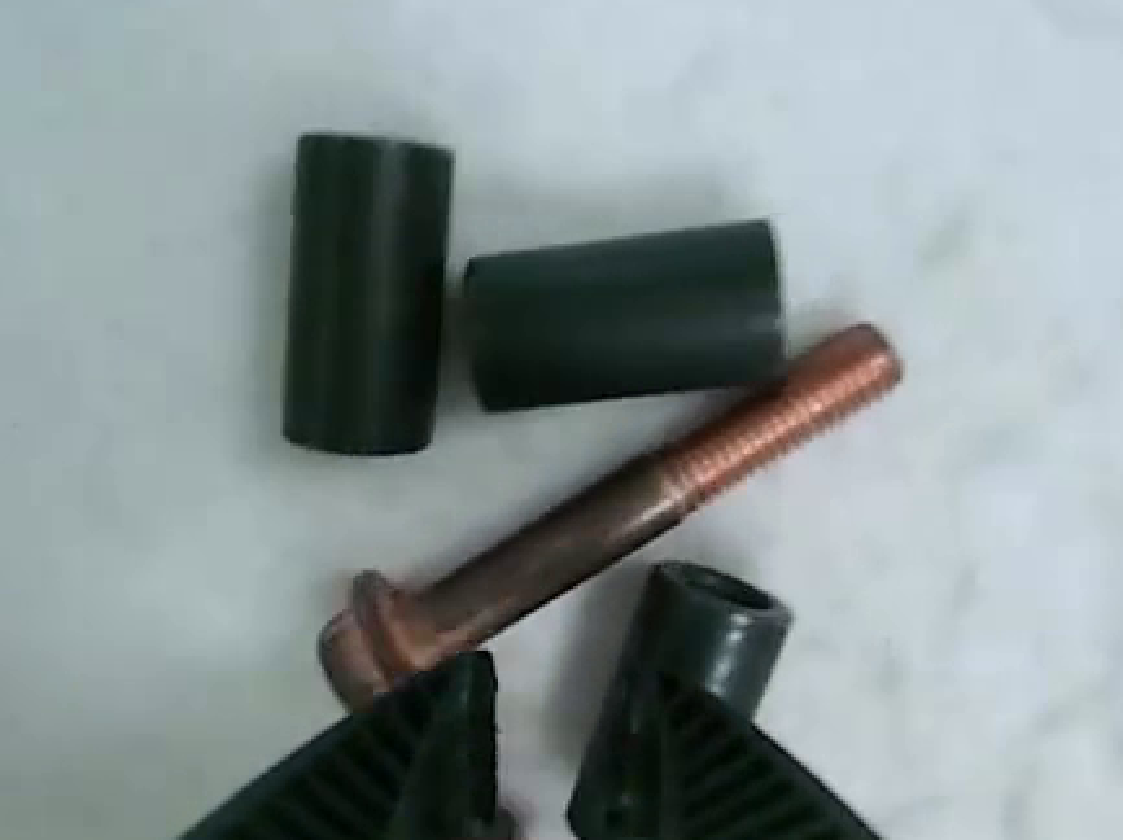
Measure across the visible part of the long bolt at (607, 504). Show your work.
Actual size ≈ 7.7 cm
Endpoints: (322, 664), (890, 346)
Size in pixels = √((890 - 322)² + (664 - 346)²) = 651 px
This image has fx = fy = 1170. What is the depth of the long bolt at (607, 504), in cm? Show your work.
Depth = focal length · actual size / size in pixels = 1170 · 7.7 / 651 = 13.8 cm
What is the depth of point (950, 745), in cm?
14.9
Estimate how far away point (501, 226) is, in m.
0.138
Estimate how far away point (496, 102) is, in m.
0.134
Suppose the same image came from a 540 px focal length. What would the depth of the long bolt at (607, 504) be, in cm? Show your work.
Depth = focal length · actual size / size in pixels = 540 · 7.7 / 651 = 6.4 cm
